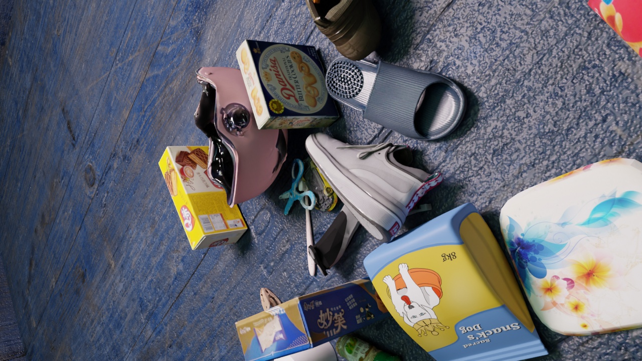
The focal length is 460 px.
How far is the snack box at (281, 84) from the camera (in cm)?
77.5
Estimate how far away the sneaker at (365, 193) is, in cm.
71.2
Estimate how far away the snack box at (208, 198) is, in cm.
99.8
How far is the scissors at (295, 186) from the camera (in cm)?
85.1
